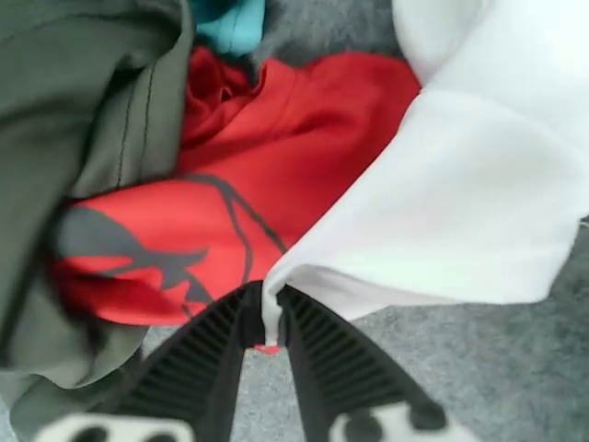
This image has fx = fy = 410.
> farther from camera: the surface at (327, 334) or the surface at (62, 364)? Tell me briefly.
The surface at (62, 364), by depth.
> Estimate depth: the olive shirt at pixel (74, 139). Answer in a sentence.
The camera is 14.8 centimeters from the olive shirt at pixel (74, 139).
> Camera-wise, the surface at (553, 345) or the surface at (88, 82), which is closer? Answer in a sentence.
The surface at (88, 82) is closest.
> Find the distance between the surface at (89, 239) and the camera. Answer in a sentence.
Its depth is about 15.1 centimeters.
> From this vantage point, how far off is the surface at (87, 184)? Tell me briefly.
Approximately 15.1 centimeters.
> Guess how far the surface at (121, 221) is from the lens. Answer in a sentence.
I'd say 15.0 centimeters.
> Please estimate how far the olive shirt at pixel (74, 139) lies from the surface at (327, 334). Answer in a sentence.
That's roughly 11.3 centimeters.
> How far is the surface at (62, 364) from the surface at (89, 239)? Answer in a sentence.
It comes to 5.2 centimeters.
